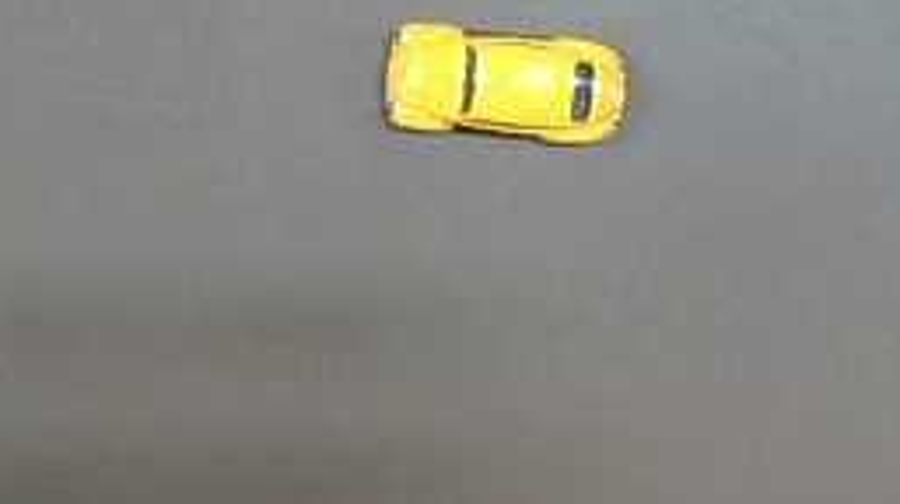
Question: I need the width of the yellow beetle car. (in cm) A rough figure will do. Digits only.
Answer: 4

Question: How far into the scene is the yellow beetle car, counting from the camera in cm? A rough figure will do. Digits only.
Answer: 58

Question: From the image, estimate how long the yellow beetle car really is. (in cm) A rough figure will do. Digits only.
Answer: 10

